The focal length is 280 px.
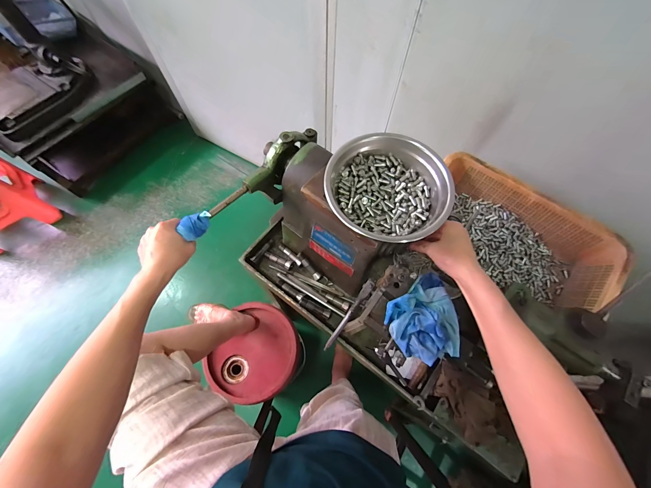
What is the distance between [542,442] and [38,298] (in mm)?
1948

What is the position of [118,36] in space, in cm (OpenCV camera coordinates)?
(-112.5, -112.7, 149.8)

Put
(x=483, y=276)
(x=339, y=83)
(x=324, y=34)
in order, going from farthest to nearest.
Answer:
(x=339, y=83), (x=324, y=34), (x=483, y=276)

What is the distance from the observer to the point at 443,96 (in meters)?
0.716

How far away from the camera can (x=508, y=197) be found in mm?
649

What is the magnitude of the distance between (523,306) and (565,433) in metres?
0.195

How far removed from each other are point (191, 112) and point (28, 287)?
3.991 feet

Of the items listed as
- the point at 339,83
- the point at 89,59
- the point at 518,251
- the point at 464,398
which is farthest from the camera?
the point at 89,59

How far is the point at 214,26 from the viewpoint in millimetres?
1201

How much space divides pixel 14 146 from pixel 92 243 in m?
0.542

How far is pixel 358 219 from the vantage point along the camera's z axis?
0.400 meters

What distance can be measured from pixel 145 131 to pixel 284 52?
1091 millimetres

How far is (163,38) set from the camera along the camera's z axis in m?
1.216

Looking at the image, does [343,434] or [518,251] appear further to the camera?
[518,251]

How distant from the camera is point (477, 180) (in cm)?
66.9

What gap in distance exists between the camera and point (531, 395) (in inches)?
10.57

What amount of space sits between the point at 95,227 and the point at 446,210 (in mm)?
1890

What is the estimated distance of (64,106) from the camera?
1.365 m

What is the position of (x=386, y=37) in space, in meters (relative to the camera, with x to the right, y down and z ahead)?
(0.144, -0.492, 0.657)

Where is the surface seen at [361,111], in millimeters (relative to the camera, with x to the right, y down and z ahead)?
(118, -432, 902)

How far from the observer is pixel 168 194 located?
1.614 metres

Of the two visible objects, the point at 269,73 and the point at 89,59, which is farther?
the point at 89,59

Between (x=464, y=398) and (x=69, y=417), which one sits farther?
(x=464, y=398)
